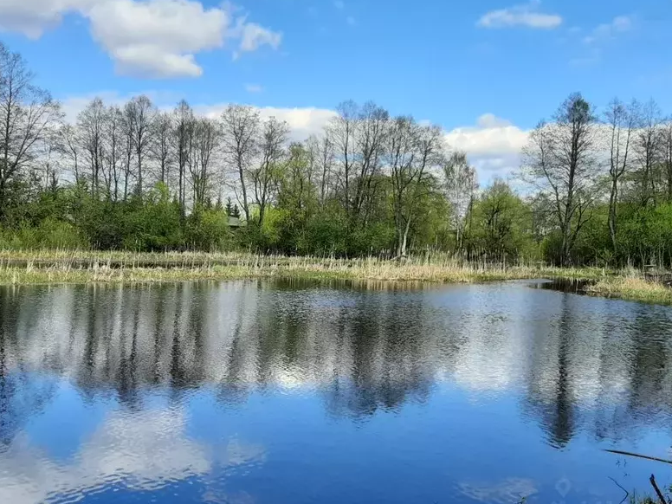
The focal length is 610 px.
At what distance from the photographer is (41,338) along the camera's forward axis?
10.5 m

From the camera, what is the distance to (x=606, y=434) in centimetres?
662

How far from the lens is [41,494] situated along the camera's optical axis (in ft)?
14.9

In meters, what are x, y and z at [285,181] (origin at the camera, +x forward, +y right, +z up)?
(46.90, -3.87, 5.37)

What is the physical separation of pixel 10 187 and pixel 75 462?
117 ft

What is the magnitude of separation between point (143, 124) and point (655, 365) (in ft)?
135

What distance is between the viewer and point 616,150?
134 feet

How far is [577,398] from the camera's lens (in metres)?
8.04

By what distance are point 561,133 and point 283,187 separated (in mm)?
19844

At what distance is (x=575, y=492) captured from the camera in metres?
5.06

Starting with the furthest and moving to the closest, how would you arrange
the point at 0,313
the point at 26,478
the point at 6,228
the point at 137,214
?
the point at 137,214 > the point at 6,228 > the point at 0,313 > the point at 26,478

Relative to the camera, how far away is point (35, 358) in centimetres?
899

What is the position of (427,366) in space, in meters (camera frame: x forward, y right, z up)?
(9.61, 1.44, -1.81)

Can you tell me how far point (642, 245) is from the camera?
3689 centimetres

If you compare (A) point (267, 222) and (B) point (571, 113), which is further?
(A) point (267, 222)

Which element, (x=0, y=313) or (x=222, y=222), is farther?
(x=222, y=222)

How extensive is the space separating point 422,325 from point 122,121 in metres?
36.6

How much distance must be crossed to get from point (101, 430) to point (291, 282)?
18.9 m

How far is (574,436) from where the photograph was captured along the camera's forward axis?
21.4 ft

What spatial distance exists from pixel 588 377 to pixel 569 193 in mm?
32732

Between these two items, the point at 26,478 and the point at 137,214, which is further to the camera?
the point at 137,214

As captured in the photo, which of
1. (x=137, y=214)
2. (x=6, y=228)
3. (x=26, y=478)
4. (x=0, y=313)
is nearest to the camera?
(x=26, y=478)

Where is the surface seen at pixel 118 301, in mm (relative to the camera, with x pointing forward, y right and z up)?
(16117, -5761, -1319)
